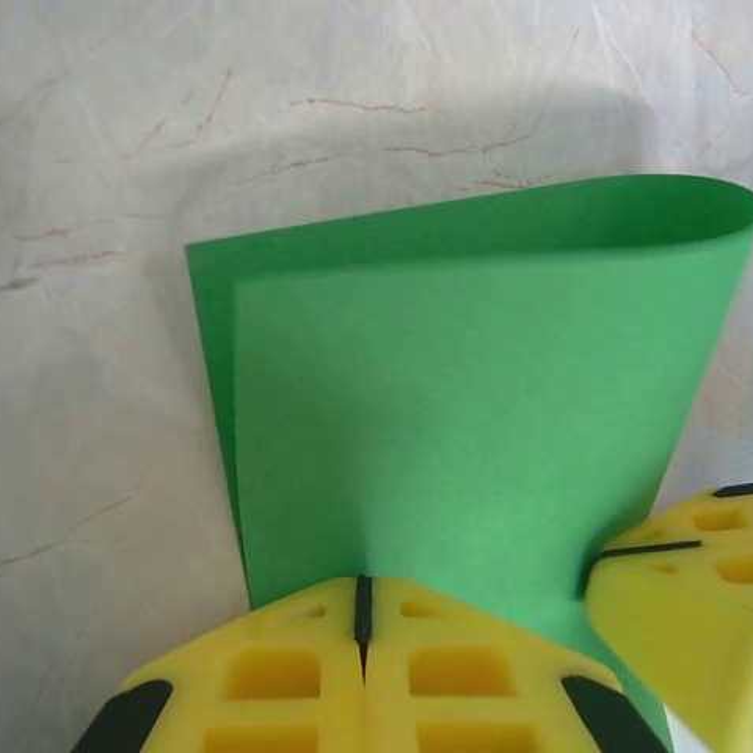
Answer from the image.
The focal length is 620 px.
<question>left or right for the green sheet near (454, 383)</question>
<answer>right</answer>
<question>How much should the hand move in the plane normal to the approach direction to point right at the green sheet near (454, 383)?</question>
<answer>right: 14 mm; up: 31 mm</answer>
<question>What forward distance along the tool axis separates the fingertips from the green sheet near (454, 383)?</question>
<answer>14 mm</answer>
